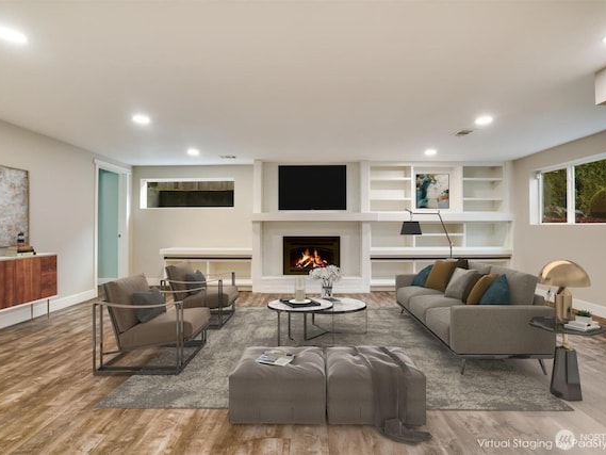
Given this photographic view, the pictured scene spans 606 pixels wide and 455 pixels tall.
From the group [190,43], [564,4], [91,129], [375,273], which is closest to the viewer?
[564,4]

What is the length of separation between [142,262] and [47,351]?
4.15 m

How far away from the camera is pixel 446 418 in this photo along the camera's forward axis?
91.8 inches

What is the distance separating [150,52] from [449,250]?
5.82 metres

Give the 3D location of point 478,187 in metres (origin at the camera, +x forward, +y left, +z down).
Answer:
(7.38, -3.68, -0.85)

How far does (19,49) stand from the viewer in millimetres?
2666

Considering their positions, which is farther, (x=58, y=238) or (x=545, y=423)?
(x=58, y=238)

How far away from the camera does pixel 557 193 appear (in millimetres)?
5936

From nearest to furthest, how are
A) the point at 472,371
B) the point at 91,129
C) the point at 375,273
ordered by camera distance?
the point at 472,371
the point at 91,129
the point at 375,273

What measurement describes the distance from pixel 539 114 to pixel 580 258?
2.52m

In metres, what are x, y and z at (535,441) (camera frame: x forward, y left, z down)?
(2.06, -1.36, 1.26)

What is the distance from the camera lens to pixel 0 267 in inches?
162

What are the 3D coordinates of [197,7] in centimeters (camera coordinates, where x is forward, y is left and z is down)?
(214, 62, -130)

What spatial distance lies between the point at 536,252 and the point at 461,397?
473cm

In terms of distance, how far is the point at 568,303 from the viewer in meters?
2.67

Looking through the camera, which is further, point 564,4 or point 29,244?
point 29,244

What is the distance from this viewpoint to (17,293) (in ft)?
14.2

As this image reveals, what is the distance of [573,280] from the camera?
2.57 meters

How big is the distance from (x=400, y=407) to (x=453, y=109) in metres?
3.13

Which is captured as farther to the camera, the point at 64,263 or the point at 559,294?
the point at 64,263

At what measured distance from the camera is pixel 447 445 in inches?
80.1

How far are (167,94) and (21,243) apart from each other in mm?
3020

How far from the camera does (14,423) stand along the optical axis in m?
2.34
